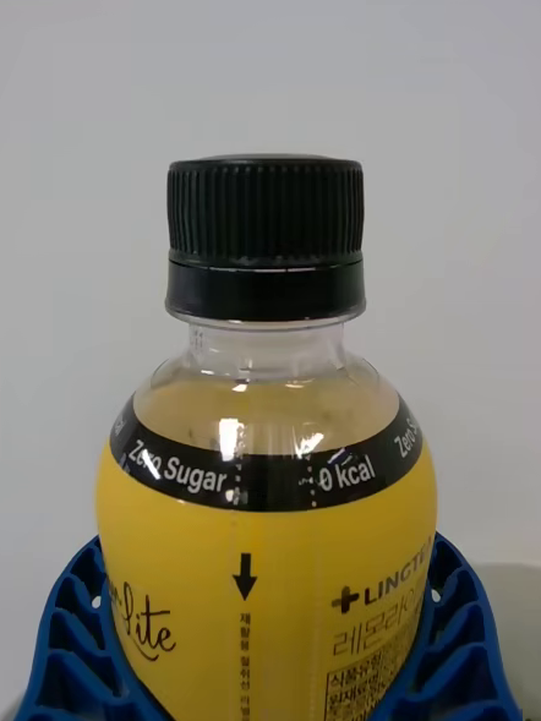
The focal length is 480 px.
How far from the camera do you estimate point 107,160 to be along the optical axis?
328 millimetres

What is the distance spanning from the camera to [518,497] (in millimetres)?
324

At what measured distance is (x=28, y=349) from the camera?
0.354 m

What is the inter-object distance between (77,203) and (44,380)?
13.3cm

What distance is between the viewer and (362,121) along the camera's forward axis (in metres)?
0.317

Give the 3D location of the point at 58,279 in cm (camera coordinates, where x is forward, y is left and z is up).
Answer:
(34.3, 15.3, 5.8)

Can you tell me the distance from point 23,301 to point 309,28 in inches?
10.74

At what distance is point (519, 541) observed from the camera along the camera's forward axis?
13.01 inches

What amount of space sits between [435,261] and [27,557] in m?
0.402

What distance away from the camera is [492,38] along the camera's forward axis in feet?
0.995

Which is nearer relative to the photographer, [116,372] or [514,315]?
[514,315]

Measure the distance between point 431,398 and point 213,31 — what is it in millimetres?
285

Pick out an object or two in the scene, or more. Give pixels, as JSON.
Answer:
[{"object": "yellow-labelled bottle", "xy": [268, 540]}]

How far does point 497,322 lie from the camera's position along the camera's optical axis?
31.3 cm

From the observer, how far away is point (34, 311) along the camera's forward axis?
349 millimetres

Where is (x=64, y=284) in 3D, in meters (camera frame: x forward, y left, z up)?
(0.344, 0.149, 0.055)
